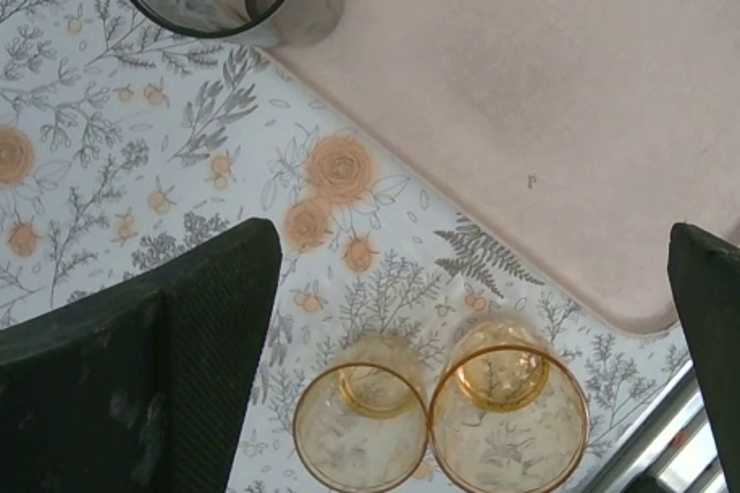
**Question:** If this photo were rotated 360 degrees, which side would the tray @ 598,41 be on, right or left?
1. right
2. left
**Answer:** 1. right

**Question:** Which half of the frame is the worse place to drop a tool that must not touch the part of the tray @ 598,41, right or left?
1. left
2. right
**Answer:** 2. right

